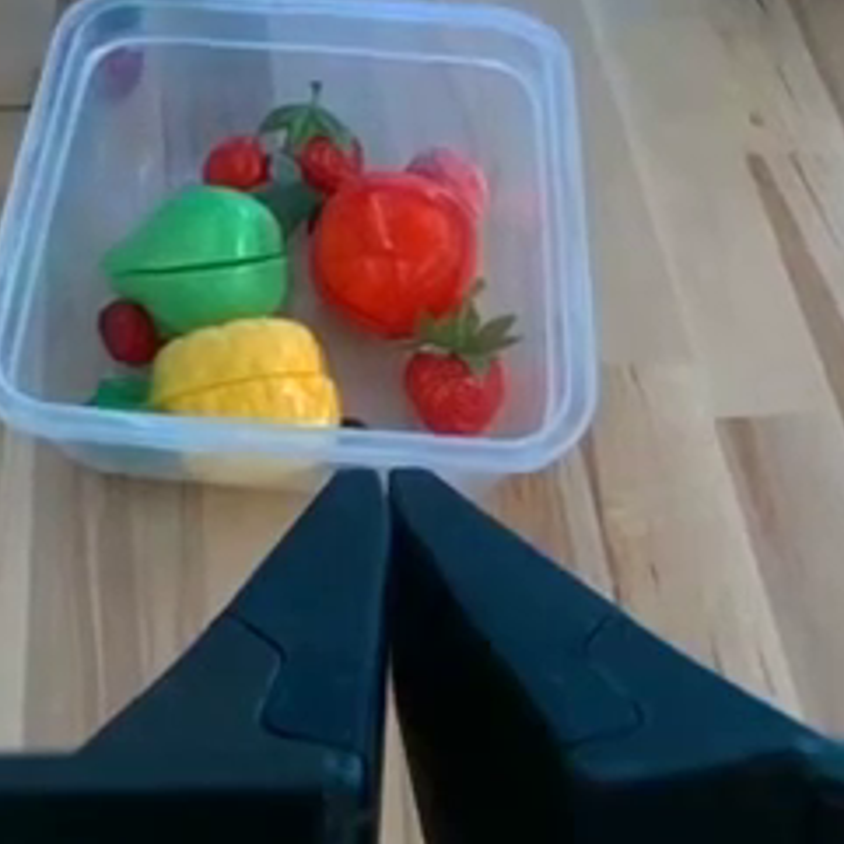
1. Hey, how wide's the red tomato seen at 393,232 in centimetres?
The red tomato seen at 393,232 is approximately 5.2 cm in width.
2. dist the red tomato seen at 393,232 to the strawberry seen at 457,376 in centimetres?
The direct distance between the red tomato seen at 393,232 and the strawberry seen at 457,376 works out to 4.9 cm.
